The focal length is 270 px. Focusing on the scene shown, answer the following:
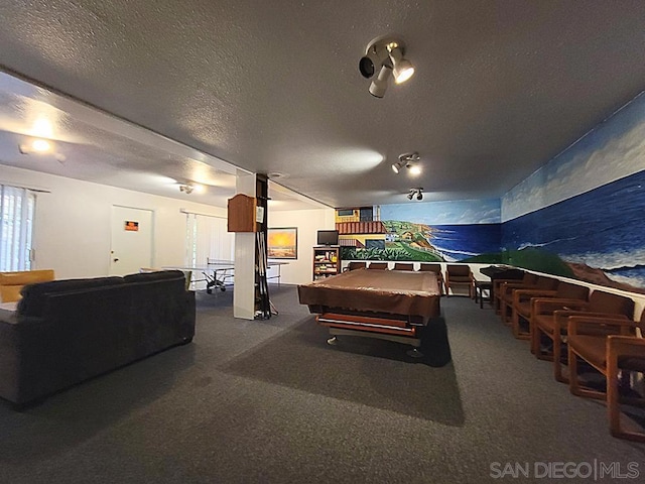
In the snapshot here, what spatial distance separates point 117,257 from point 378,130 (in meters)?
6.37

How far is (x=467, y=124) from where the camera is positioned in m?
2.85

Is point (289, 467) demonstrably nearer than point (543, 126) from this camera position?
Yes

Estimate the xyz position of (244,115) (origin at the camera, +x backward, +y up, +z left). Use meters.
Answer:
(-2.71, 1.25, 0.77)

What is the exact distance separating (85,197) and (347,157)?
546cm

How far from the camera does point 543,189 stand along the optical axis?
428 cm

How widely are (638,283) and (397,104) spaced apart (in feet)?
8.63

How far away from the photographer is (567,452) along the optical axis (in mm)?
1687

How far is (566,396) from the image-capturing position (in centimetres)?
232

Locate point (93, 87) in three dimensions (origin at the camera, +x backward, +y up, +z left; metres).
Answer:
(-2.24, 1.27, 1.88)

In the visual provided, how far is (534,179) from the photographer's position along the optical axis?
15.2 ft

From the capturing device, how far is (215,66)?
1.96m

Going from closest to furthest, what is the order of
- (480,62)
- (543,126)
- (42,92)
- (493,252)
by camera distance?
(480,62)
(42,92)
(543,126)
(493,252)

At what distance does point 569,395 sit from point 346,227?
6.61m

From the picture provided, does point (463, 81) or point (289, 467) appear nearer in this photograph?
point (289, 467)

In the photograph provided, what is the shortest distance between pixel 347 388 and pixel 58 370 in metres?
2.44

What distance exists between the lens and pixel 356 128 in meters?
2.97

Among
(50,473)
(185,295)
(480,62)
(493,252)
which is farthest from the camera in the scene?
(493,252)

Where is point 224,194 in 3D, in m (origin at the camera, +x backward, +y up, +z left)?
(-6.77, 1.18, 2.42)

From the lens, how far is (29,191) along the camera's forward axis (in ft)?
15.8

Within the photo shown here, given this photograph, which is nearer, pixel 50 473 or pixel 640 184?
pixel 50 473

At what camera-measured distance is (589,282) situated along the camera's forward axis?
3.12 metres

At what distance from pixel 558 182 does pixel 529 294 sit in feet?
5.27
